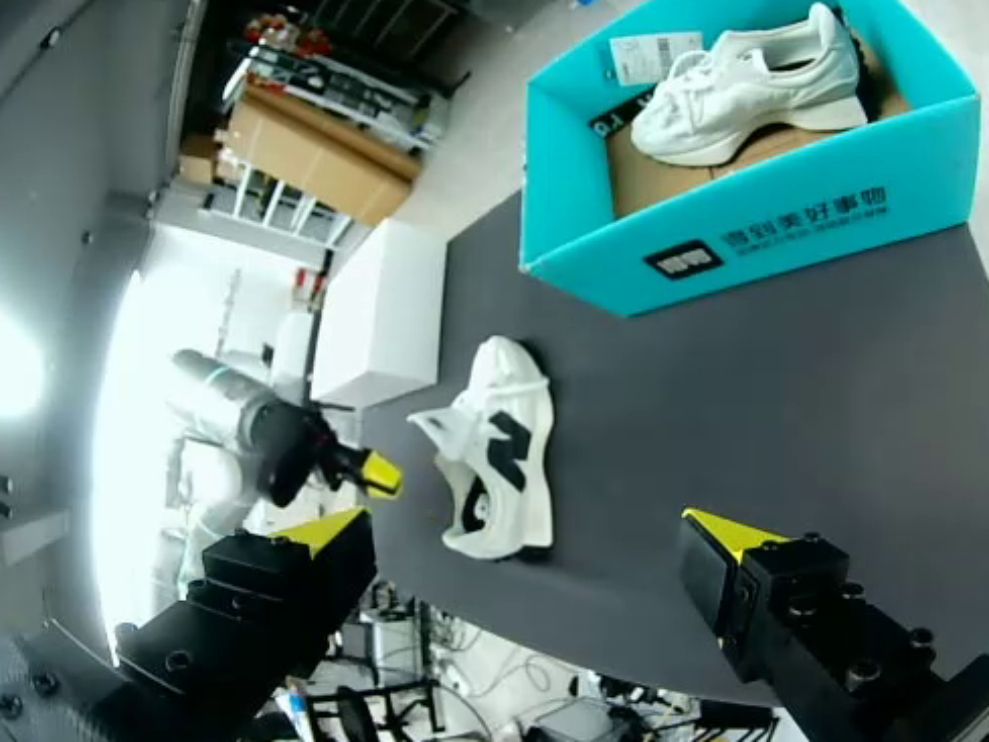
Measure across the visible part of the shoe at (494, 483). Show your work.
Actual size ≈ 24.0 cm
Edges: (472, 367), (509, 554)
Apparent size = √((509 - 472)² + (554 - 367)²) = 191 px
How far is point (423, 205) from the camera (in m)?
3.016
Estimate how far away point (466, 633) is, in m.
1.713
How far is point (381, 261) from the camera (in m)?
0.730
